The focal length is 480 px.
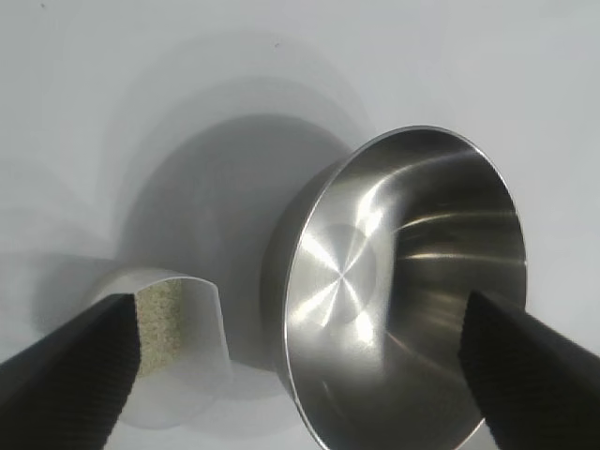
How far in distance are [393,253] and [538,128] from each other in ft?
0.838

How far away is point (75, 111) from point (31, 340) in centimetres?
13.2

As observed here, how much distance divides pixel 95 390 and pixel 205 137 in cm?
24.9

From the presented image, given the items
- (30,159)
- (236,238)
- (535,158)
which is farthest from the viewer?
(535,158)

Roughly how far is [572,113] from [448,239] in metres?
0.307

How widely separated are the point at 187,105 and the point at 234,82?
0.129 feet

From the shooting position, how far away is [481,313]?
0.368 feet

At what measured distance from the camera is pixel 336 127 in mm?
387

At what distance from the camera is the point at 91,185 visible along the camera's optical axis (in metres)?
0.288

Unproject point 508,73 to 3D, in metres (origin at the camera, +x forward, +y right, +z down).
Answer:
(0.495, 0.205, -0.141)

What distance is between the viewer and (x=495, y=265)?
0.355m

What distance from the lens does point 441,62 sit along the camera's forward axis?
44.6cm

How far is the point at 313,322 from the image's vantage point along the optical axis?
0.365m

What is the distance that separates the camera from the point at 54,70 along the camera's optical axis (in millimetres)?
275

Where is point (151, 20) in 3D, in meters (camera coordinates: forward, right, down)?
(0.305, -0.097, -0.121)

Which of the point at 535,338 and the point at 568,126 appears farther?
the point at 568,126

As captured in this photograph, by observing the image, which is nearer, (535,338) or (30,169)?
(535,338)

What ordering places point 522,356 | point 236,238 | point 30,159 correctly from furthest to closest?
point 236,238 → point 30,159 → point 522,356

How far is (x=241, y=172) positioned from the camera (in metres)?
0.344

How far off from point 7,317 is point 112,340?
0.674ft

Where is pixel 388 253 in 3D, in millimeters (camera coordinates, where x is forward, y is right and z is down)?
(387, 66, 33)

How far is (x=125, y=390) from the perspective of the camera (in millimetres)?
112

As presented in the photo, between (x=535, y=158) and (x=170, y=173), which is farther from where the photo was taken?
(x=535, y=158)
